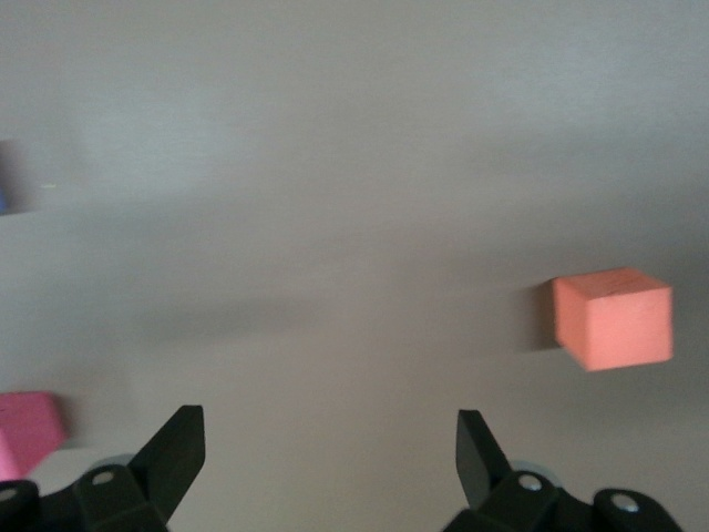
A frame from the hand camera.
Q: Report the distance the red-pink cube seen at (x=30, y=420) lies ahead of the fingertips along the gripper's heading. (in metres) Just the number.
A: 0.231
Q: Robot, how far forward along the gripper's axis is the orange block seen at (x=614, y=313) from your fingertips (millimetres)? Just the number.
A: 157
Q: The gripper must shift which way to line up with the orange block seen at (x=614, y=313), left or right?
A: right
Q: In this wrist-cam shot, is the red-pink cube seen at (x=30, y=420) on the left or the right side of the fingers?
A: left
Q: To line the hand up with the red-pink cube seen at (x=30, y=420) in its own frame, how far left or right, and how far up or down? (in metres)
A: left: 0.301, then down: 0.100
